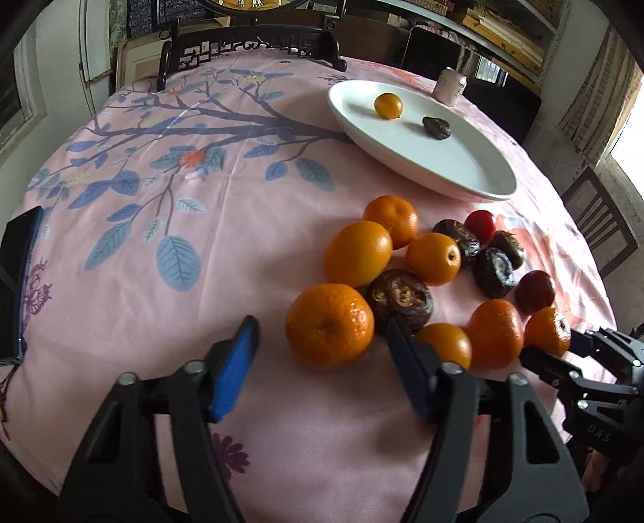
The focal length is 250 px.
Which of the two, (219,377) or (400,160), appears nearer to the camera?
(219,377)

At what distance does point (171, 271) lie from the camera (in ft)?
0.425

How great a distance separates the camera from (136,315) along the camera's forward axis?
0.109 m

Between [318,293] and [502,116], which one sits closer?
[318,293]

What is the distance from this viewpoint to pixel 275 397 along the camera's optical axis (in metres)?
0.105

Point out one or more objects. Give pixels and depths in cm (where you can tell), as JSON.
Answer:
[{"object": "dark water chestnut", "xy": [403, 298]}, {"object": "mandarin", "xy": [329, 325], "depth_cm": 9.8}, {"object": "tabletop", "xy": [161, 322], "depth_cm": 11.2}, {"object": "dark phone", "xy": [18, 278]}]

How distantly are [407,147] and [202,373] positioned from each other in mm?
276

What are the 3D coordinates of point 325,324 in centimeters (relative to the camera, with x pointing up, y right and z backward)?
(-2.8, 0.1, -9.8)

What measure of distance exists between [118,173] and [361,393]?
0.269 m

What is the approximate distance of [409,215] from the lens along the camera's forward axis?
6.01 inches

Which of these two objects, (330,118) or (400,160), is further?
(330,118)

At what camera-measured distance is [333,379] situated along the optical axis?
0.115 m

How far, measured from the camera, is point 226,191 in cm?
17.2

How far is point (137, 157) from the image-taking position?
18.2 cm

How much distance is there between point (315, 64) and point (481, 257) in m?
0.503

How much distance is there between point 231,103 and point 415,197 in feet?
0.826

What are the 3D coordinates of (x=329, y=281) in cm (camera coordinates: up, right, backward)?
(-1.6, 0.5, -14.7)

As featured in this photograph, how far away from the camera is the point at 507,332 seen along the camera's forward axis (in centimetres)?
10.8
